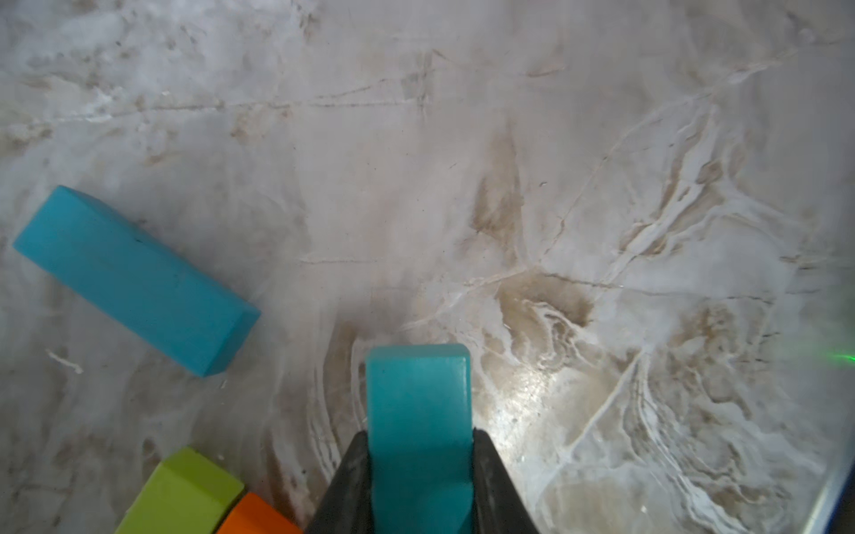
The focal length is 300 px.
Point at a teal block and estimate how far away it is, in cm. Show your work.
Position in the image: (420, 388)
Edge pixels: (368, 441), (472, 438)
Size in the image = sqrt((472 - 368)**2 + (441 - 438)**2) = 104 px
True size ~ 2.9 cm
Distance = focal length * true size / size in the image = 300 * 2.9 / 104 = 8.4 cm
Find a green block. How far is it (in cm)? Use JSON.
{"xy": [188, 495], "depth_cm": 11.0}
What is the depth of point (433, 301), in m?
0.14
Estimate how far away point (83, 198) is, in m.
0.12
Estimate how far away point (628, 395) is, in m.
0.14
